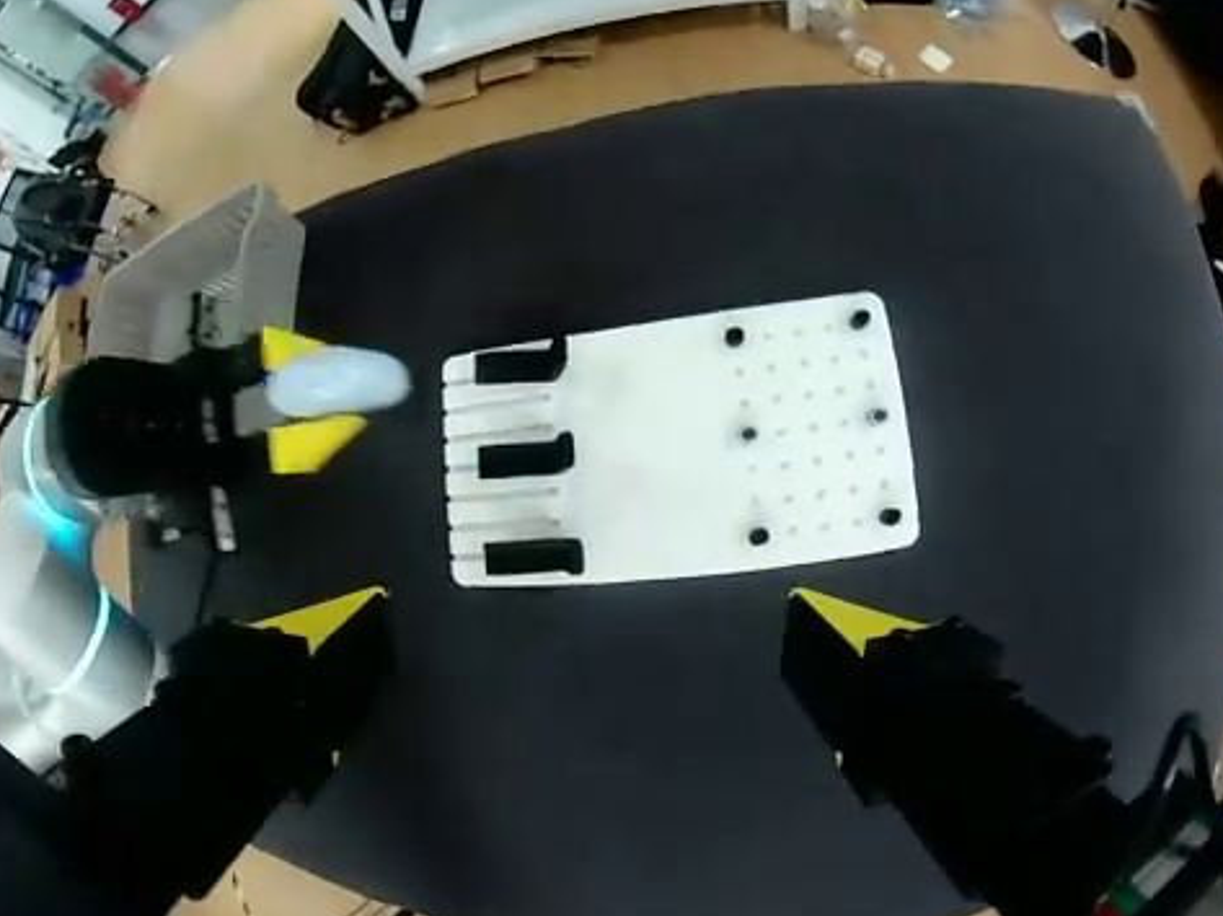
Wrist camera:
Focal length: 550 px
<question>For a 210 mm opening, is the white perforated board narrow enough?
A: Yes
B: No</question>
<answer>A</answer>
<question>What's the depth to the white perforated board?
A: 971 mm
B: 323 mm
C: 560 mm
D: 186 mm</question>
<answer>B</answer>
